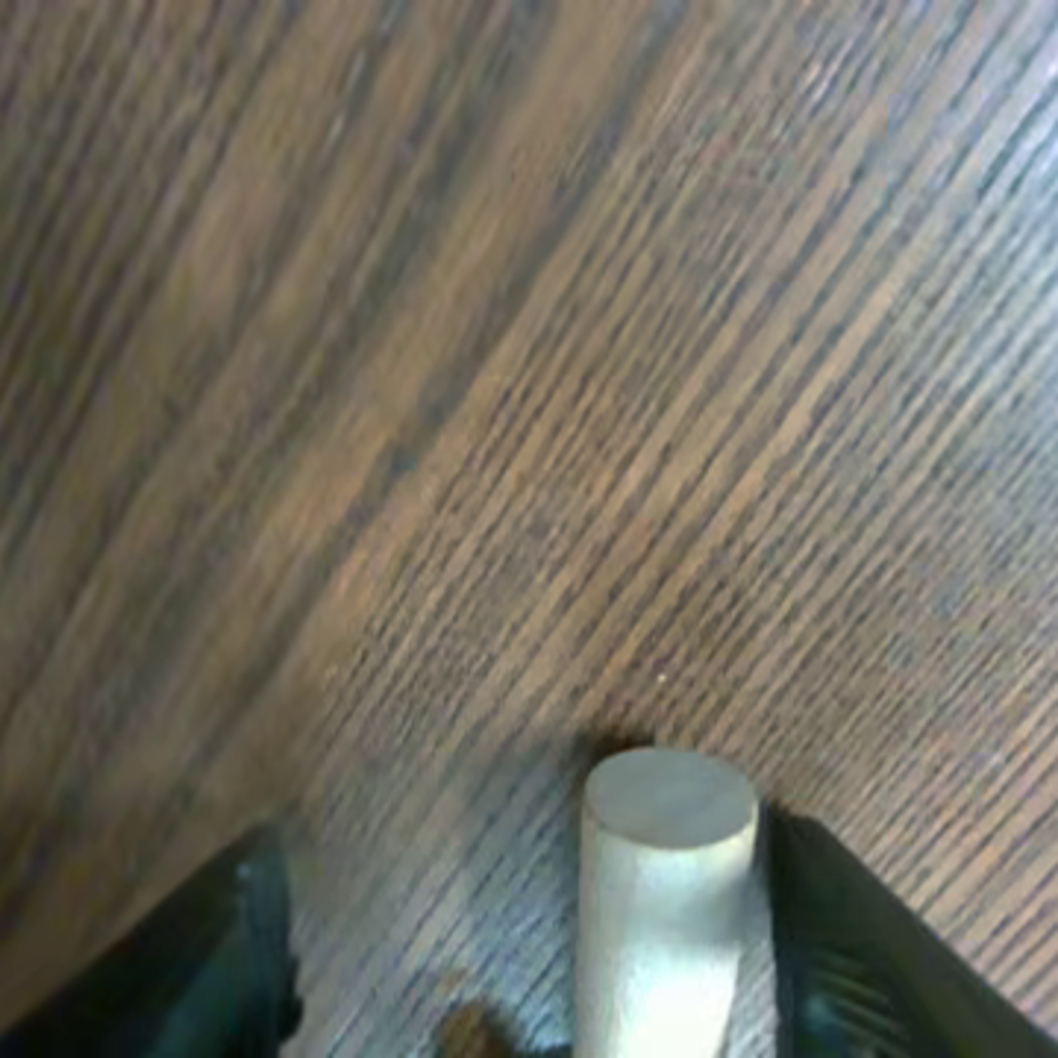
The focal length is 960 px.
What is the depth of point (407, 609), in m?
0.095
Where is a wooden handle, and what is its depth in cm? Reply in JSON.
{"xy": [671, 806], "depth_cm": 8.4}
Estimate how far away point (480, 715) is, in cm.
9.7
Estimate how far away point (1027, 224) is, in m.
0.080
